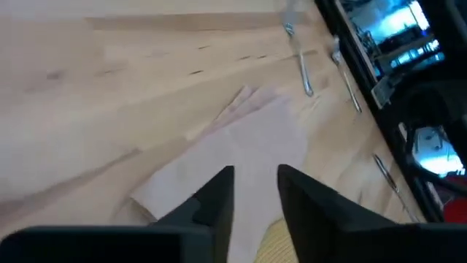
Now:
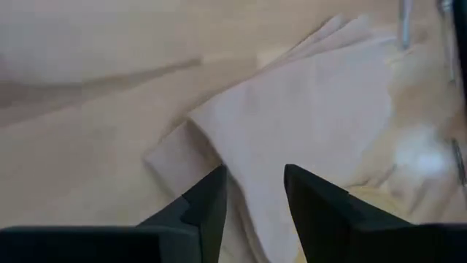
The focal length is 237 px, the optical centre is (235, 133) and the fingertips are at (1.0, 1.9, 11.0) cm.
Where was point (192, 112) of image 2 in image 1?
[134, 191]
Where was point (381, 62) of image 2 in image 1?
[290, 113]
